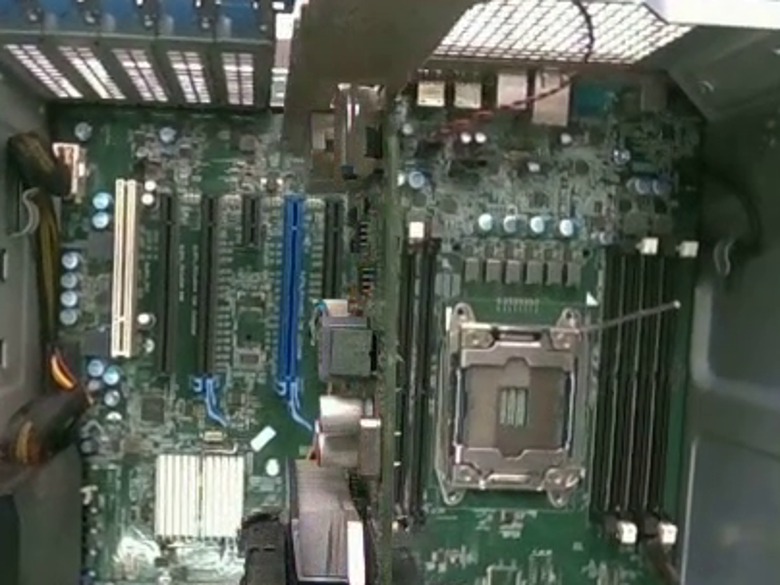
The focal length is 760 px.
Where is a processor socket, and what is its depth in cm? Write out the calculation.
Pixel: (504, 416)
Opposite edges: (506, 489), (517, 327)
Apparent size = sqrt((517 - 506)^2 + (489 - 327)^2) = 162 px
True size: about 8.2 cm
Distance = focal length * true size / apparent size = 760 * 8.2 / 162 = 38.5 cm
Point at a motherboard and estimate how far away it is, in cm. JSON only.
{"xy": [238, 277], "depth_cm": 38.1}
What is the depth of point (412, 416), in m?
0.385
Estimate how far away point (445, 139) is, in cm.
37.9
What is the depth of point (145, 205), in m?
0.375
